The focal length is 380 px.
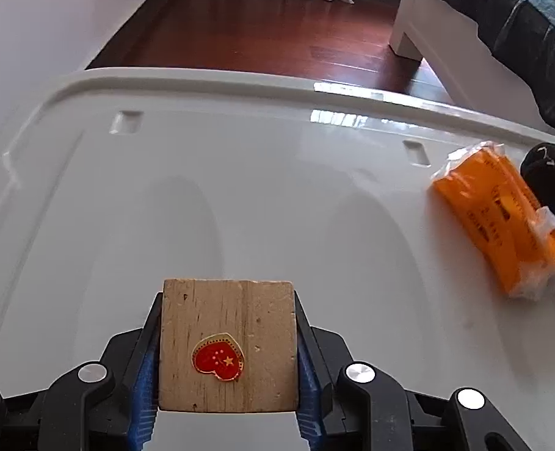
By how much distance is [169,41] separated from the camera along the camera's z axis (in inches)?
45.01

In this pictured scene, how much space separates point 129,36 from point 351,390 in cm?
124.9

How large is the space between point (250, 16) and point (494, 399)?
60.51 inches

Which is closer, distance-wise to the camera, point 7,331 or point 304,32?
point 7,331

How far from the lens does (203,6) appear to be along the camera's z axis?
1388 mm

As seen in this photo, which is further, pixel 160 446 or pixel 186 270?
pixel 186 270

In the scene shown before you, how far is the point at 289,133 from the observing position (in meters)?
0.28

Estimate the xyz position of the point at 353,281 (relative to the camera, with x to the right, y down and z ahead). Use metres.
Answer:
(0.042, 0.031, 0.204)

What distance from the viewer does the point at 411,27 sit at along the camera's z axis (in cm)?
113.6

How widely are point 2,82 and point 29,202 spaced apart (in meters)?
0.46

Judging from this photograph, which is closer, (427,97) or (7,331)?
(7,331)

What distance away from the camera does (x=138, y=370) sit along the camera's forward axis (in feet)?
0.24

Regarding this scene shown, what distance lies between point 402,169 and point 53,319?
0.25m

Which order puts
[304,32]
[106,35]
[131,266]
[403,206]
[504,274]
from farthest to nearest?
[304,32] > [106,35] > [403,206] > [504,274] > [131,266]

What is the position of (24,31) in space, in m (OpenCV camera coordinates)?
(-0.440, -0.348, 0.489)

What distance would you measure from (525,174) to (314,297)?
0.21 meters

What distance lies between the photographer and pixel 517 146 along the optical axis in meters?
0.34

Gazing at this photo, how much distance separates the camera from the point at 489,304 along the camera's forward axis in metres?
0.21

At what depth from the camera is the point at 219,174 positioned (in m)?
0.24

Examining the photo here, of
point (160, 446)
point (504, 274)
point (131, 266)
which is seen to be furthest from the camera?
point (504, 274)

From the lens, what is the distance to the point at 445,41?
919 mm

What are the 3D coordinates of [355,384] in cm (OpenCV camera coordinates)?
(1.7, 3.3, 7.4)

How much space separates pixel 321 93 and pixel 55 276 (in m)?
0.25
